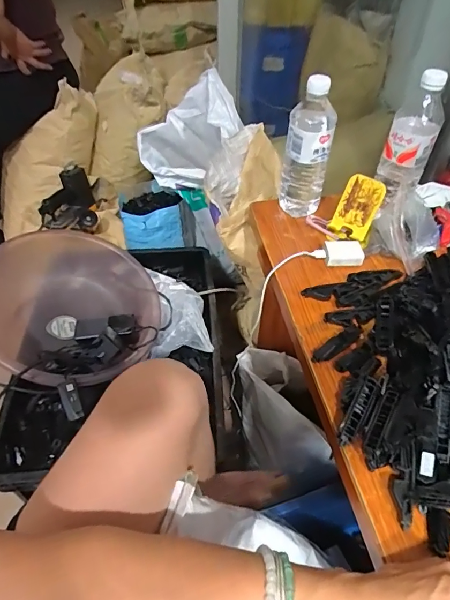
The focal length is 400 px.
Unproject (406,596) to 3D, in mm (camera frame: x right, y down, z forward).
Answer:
(128, 209, 280)

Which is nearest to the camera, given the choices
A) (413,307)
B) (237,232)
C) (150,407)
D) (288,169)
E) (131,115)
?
(150,407)

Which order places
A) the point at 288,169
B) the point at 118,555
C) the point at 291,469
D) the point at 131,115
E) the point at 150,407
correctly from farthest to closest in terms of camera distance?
1. the point at 131,115
2. the point at 291,469
3. the point at 288,169
4. the point at 150,407
5. the point at 118,555

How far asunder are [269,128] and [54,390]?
1654 millimetres

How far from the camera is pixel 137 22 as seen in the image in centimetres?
166.1

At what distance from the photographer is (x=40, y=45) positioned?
115.9 centimetres

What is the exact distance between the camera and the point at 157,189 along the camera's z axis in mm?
1126

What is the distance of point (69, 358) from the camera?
76.0 centimetres

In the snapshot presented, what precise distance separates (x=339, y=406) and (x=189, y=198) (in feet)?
2.610

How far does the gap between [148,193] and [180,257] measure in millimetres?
201

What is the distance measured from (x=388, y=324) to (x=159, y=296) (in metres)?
0.580

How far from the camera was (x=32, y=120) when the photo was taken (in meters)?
1.267

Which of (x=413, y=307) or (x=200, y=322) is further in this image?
(x=200, y=322)

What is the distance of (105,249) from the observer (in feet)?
3.238

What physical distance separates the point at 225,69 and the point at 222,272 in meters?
0.597

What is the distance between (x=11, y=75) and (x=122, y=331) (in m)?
0.948

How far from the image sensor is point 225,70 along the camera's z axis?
1168mm

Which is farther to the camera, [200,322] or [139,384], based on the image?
[200,322]

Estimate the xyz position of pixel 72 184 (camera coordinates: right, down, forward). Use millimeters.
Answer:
(-497, -376, 1295)

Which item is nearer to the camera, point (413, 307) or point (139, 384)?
point (139, 384)

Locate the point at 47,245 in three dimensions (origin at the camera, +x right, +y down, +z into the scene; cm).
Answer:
(-37.2, -11.4, 83.3)

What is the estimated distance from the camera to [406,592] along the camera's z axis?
0.282 metres

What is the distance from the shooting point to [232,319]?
3.740ft
